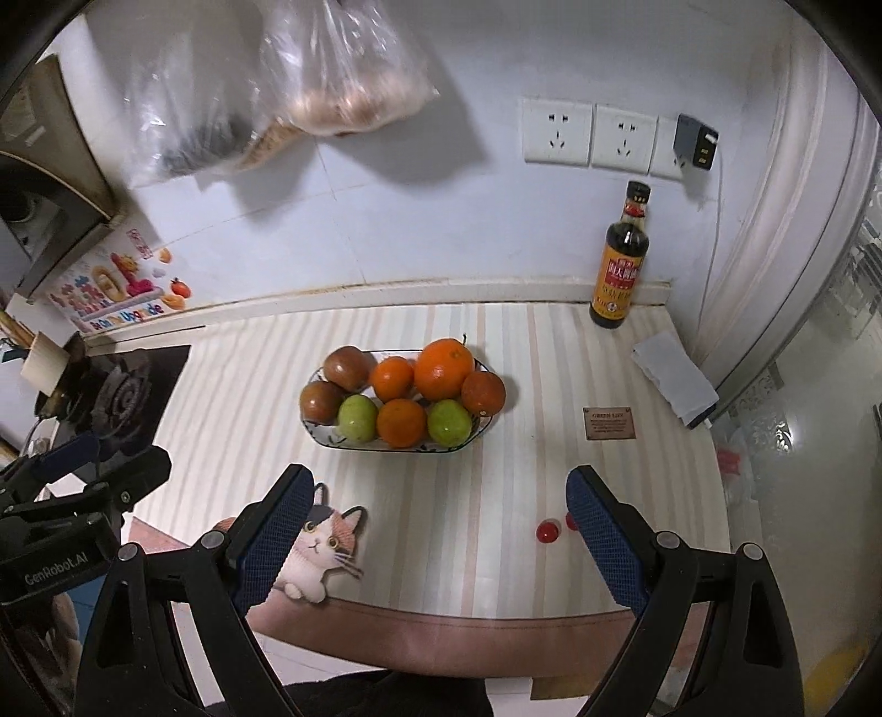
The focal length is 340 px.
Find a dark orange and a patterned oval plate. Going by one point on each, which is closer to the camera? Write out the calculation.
Dark orange: pixel (402, 419), depth ≈ 40.1 cm
Patterned oval plate: pixel (326, 437), depth ≈ 44.2 cm
Compare the depths: 40.1 < 44.2
Closer to the camera: dark orange
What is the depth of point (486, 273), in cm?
53.3
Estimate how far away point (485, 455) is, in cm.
42.2
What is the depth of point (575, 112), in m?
0.289
